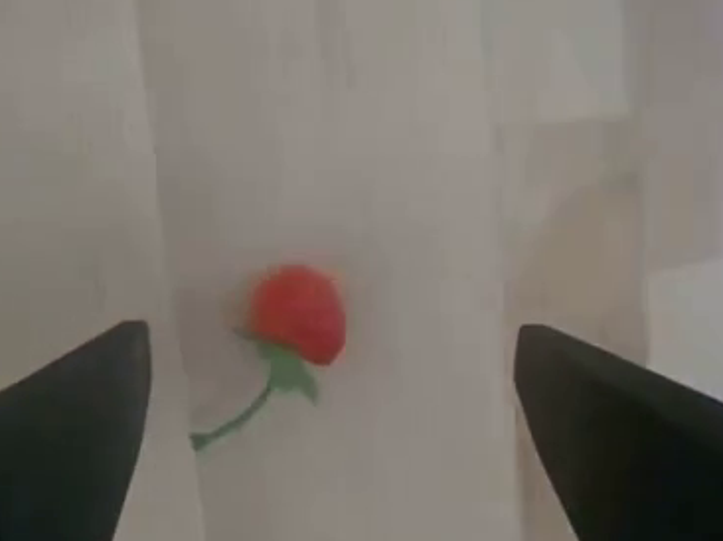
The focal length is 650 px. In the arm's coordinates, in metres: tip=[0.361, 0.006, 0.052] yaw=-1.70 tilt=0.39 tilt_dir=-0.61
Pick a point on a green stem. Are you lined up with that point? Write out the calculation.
Green stem: at (289, 372)
Where the gripper would land: (277, 322)
Gap right in the picture ~ 0.004 m
Gap up in the picture ~ -0.013 m
Picture right, in the arm's axes = (cos(yaw), sin(yaw)) = (cos(-1.70), sin(-1.70)) = (-0.129, -0.992)
Picture up, in the arm's axes = (-sin(yaw), cos(yaw)) = (0.992, -0.129)
Move = gap right * picture right + gap up * picture up = 0.004 * (-0.129, -0.992) + (-0.013) * (0.992, -0.129) = (-0.013, -0.002) m
Goal = tip + move = (0.361, 0.006) + (-0.013, -0.002) = (0.348, 0.004) m
Length of the move = sqrt((-0.013)**2 + (-0.002)**2) = 0.013 m
Lined up (within 0.02 m)? 0.013 < 0.02, so yes
